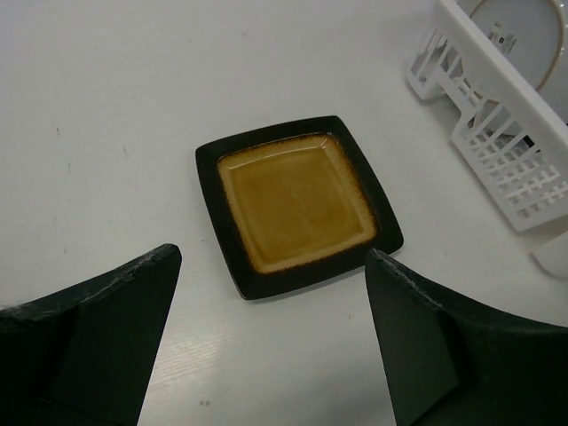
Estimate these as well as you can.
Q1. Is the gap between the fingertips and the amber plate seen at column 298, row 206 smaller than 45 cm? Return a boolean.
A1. true

